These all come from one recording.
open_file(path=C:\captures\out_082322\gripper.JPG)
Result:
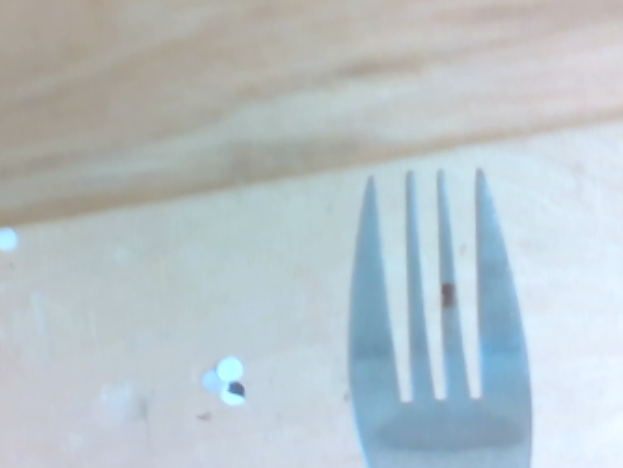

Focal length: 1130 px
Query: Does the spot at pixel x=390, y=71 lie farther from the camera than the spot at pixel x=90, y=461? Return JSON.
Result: {"value": false}
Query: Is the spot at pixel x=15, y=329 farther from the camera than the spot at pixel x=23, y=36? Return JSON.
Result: {"value": true}
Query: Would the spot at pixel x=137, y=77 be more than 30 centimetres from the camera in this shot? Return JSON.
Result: {"value": false}
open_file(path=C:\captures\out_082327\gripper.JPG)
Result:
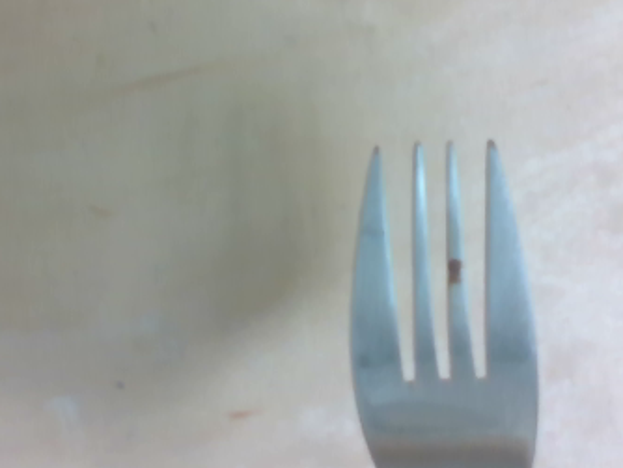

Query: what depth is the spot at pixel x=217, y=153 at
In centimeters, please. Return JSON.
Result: {"value_cm": 20.4}
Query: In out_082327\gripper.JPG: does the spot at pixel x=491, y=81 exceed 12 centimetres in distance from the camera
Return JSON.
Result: {"value": true}
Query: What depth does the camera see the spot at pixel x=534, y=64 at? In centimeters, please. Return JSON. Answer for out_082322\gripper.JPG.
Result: {"value_cm": 21.0}
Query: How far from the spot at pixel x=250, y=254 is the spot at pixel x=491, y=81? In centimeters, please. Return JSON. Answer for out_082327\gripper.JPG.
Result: {"value_cm": 5.4}
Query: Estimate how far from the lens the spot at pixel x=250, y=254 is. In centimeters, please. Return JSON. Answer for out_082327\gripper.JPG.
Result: {"value_cm": 20.7}
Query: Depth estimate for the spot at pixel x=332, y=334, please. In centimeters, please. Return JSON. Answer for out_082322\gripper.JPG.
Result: {"value_cm": 39.5}
